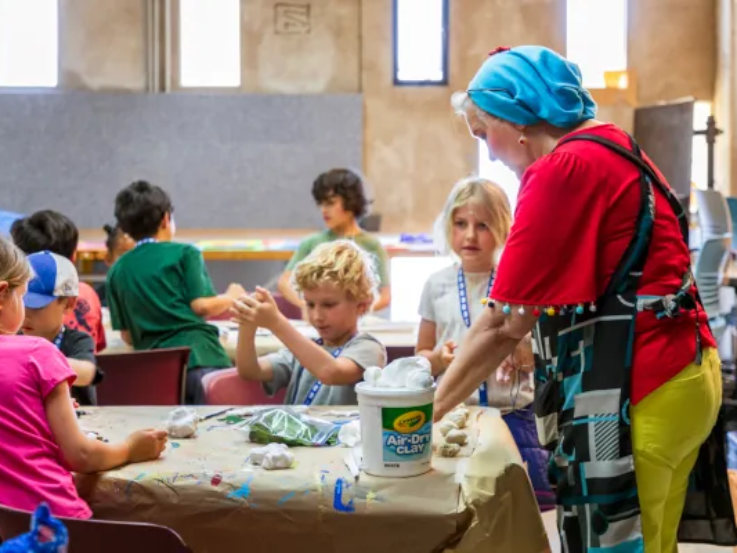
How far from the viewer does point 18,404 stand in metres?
1.72

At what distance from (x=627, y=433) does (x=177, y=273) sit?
209 centimetres

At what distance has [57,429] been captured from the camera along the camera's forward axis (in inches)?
68.8

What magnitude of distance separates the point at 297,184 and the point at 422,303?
6716mm

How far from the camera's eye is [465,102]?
1.95 m

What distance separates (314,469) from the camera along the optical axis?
1.78m

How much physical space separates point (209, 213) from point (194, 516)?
309 inches

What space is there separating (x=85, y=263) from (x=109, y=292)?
4062 mm

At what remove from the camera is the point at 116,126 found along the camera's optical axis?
9.40 meters

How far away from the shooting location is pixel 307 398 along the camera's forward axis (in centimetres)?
257

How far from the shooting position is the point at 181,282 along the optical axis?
350 centimetres

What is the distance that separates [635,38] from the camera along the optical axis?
961 centimetres

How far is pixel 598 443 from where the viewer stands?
174cm

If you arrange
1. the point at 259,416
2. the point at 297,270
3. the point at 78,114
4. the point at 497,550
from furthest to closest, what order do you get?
the point at 78,114 > the point at 297,270 > the point at 259,416 > the point at 497,550

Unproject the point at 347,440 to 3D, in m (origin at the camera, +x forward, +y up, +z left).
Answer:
(1.94, -0.31, 0.04)

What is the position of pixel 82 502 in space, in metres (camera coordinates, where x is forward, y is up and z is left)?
(1.75, -0.39, 0.49)

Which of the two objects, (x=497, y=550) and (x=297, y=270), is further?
(x=297, y=270)

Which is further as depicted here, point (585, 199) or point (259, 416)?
point (259, 416)

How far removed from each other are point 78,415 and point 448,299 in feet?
3.35

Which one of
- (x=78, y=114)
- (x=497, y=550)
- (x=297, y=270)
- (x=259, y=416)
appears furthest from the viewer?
(x=78, y=114)

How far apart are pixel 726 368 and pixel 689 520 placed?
5230 mm

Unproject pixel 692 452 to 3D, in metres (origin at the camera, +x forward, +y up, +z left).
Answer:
(1.83, -0.31, -0.58)
